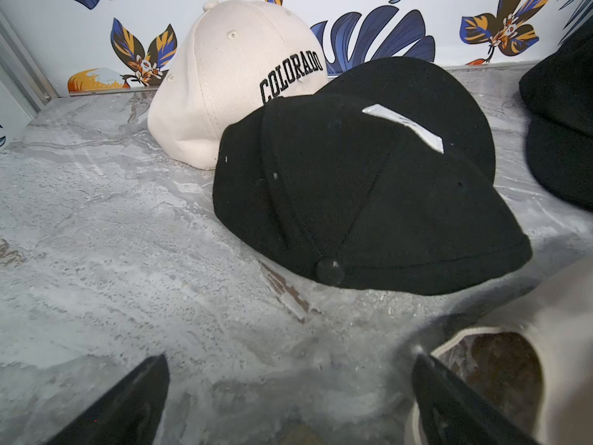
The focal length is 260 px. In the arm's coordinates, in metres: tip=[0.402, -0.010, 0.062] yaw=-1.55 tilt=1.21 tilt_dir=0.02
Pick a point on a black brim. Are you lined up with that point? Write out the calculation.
Black brim: pixel (562, 169)
Going straight down, the gripper lands at: (293, 403)
Error right in the picture ≈ 0.236 m
Error up in the picture ≈ 0.158 m
Picture right, in the arm's axes = (cos(yaw), sin(yaw)) = (cos(-1.55), sin(-1.55)) = (0.021, -1.000)
Picture up, in the arm's axes = (-sin(yaw), cos(yaw)) = (1.000, 0.021)
Move = error right × picture right + error up × picture up = 0.236 × (0.021, -1.000) + 0.158 × (1.000, 0.021) = (0.163, -0.233) m
Goal = tip + move = (0.402, -0.010) + (0.163, -0.233) = (0.565, -0.243) m
Distance to move = √(0.163² + (-0.233)²) = 0.284 m
Lined up (within 0.02 m)? 0.284 ≥ 0.02, so no
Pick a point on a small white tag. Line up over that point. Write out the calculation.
Small white tag: pixel (377, 110)
Going straight down, the gripper lands at: (293, 403)
Error right in the picture ≈ 0.051 m
Error up in the picture ≈ 0.120 m
Picture right, in the arm's axes = (cos(yaw), sin(yaw)) = (cos(-1.55), sin(-1.55)) = (0.021, -1.000)
Picture up, in the arm's axes = (-sin(yaw), cos(yaw)) = (1.000, 0.021)
Move = error right × picture right + error up × picture up = 0.051 × (0.021, -1.000) + 0.120 × (1.000, 0.021) = (0.121, -0.048) m
Goal = tip + move = (0.402, -0.010) + (0.121, -0.048) = (0.523, -0.058) m
Distance to move = √(0.121² + (-0.048)²) = 0.130 m
Lined up before moving (within 0.02 m)? 0.130 ≥ 0.02, so no
